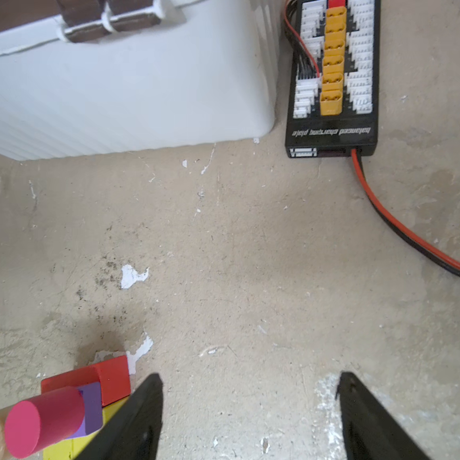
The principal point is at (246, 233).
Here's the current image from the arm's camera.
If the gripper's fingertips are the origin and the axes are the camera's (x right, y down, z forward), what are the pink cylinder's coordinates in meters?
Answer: [-0.121, 0.052, 0.066]
